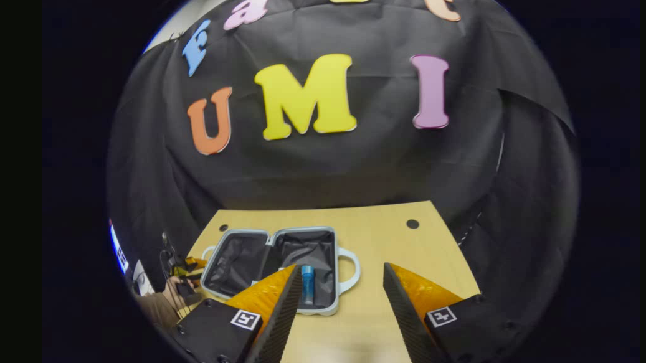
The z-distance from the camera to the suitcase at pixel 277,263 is 52.0 cm.
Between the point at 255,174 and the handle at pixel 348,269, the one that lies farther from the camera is the point at 255,174.
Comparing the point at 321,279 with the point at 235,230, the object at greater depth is the point at 235,230.
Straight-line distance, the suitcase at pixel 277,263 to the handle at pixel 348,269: 22.7 cm.
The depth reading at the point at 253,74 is 53.7 cm.
